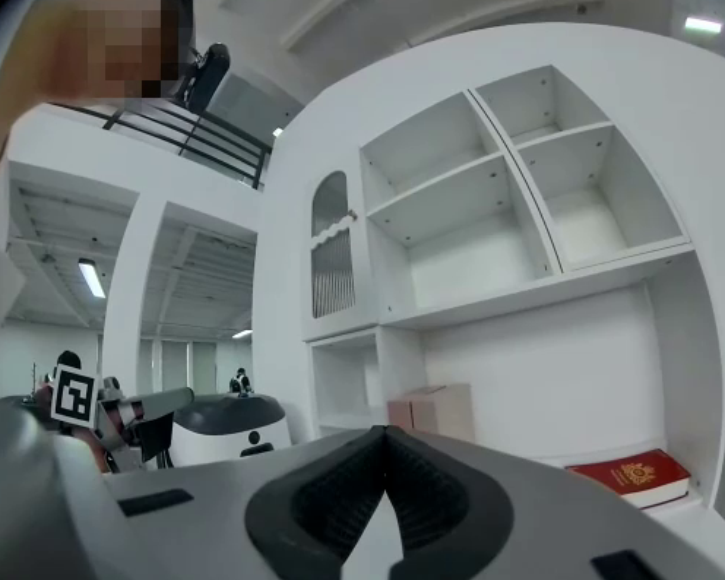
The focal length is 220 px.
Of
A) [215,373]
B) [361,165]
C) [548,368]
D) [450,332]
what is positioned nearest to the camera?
[548,368]

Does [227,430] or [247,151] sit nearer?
[227,430]

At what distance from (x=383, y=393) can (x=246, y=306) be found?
154.99 inches

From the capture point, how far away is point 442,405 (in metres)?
0.398

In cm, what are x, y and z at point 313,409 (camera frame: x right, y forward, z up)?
(-16.0, 61.8, -36.9)

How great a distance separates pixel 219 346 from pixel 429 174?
6.505m

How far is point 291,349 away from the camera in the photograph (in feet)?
3.752

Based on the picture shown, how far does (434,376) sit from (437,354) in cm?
7.3

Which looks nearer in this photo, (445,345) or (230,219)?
(445,345)

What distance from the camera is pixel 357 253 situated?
1.988 ft

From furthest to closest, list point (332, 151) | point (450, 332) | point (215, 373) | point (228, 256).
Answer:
1. point (215, 373)
2. point (228, 256)
3. point (332, 151)
4. point (450, 332)

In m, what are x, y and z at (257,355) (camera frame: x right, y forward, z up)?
(-0.726, 1.405, -0.435)

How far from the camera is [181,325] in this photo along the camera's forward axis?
13.628 ft

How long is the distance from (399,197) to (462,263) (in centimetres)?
28.8

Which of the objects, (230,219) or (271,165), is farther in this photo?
(271,165)

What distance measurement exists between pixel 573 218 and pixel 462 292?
411 mm

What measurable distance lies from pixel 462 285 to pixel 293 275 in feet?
3.161

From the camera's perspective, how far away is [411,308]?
2.254ft

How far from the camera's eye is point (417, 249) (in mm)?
786

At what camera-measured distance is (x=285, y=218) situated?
1527 millimetres

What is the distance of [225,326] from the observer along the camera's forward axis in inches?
183.11

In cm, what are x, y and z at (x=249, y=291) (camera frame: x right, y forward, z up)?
(-176.5, 328.0, 0.7)

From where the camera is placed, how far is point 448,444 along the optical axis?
0.078 metres
